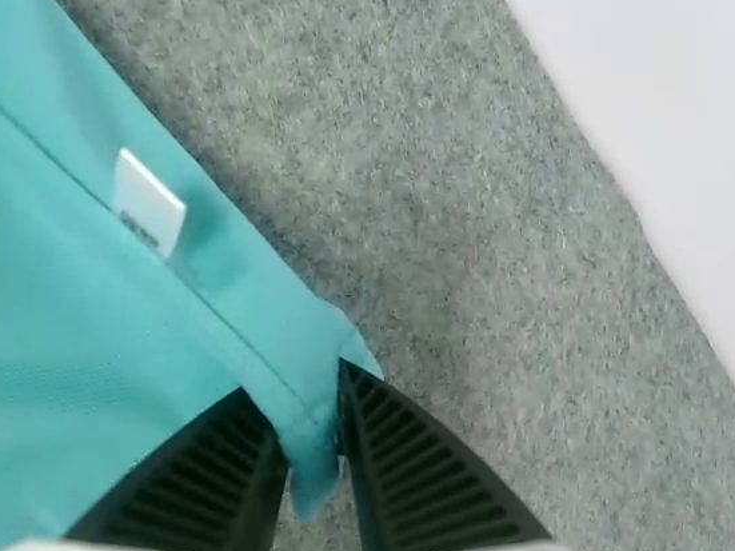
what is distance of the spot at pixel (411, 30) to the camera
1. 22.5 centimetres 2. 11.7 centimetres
1.
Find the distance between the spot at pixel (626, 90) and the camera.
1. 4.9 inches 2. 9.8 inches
2.
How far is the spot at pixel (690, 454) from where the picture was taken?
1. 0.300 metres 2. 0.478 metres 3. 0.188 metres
1.
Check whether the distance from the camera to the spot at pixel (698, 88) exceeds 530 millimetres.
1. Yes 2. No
2.
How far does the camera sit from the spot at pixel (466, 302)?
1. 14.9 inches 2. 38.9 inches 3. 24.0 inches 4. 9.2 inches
4.
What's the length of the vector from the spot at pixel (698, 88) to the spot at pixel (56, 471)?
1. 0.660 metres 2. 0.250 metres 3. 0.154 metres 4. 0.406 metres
2.
